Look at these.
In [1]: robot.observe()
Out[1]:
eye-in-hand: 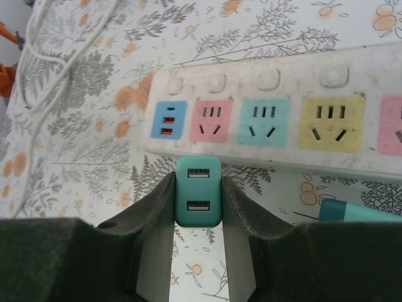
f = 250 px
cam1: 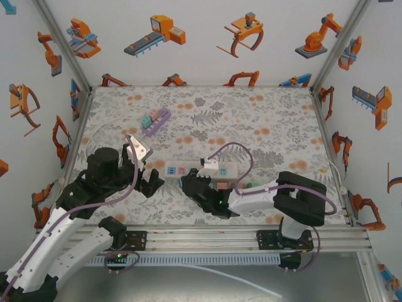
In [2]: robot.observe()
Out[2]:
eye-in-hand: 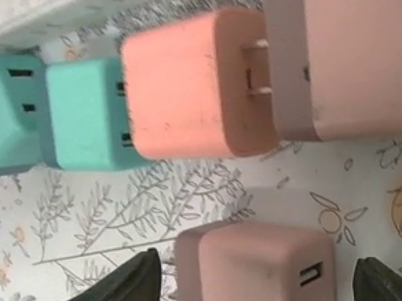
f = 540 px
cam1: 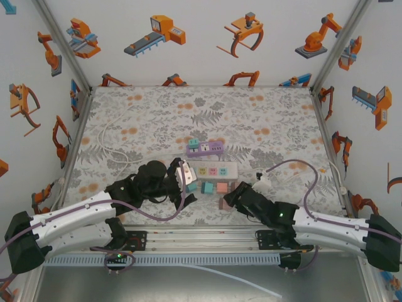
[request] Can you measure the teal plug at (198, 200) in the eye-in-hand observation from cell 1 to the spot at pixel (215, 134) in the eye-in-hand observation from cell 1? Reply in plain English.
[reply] It's about 6.7 cm.
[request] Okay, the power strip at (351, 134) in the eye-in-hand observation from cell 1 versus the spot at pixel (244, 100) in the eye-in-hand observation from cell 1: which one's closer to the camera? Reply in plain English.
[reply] the power strip at (351, 134) in the eye-in-hand observation from cell 1
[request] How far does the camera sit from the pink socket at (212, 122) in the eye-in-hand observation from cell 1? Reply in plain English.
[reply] I'd say 19.2 cm.
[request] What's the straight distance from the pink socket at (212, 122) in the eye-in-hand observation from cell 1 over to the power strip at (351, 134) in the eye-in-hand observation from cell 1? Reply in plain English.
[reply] About 9.5 cm, straight-line.
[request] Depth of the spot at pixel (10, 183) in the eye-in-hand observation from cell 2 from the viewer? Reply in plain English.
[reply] Approximately 30.7 cm.
